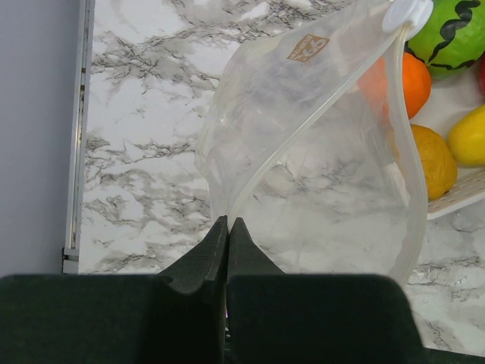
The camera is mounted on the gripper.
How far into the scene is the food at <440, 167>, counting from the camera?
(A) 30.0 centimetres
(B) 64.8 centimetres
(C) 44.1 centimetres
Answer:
A
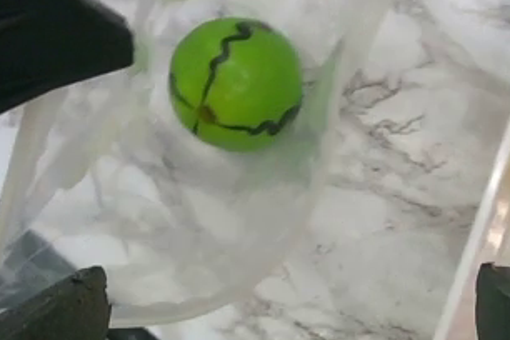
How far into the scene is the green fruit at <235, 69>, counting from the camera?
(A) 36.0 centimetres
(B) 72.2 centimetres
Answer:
A
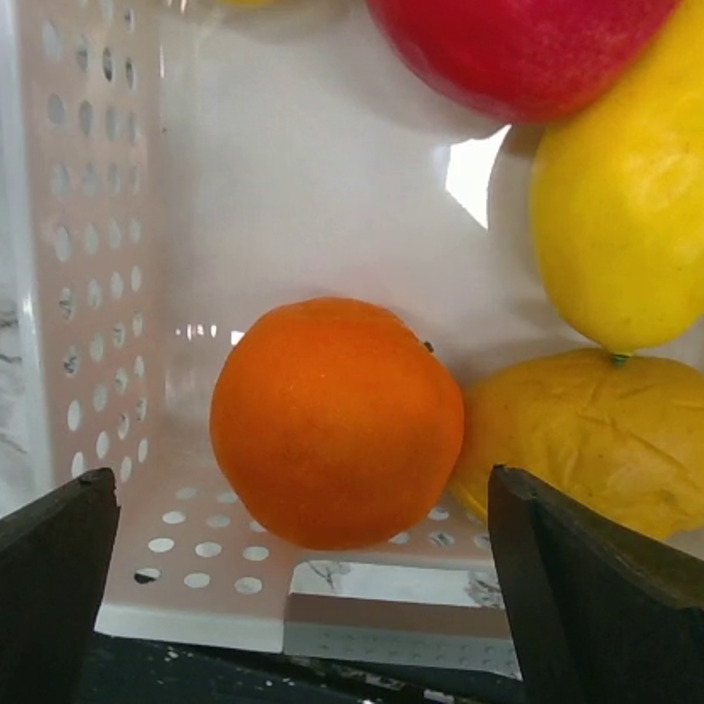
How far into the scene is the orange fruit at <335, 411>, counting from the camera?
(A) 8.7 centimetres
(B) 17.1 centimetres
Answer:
B
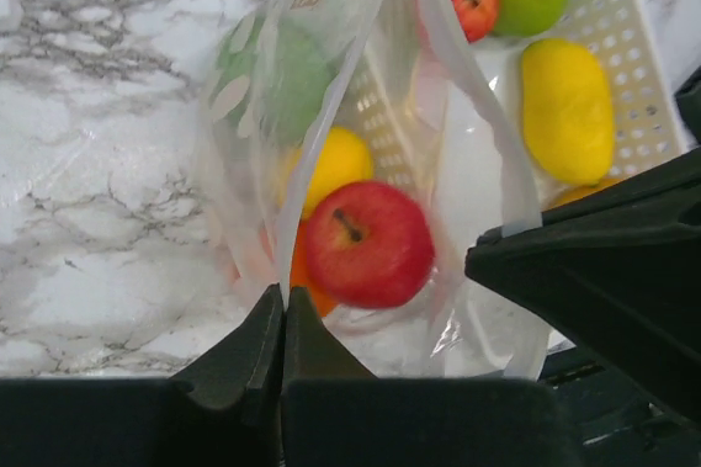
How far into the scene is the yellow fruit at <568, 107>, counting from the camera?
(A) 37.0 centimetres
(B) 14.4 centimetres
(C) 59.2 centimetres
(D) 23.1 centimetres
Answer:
A
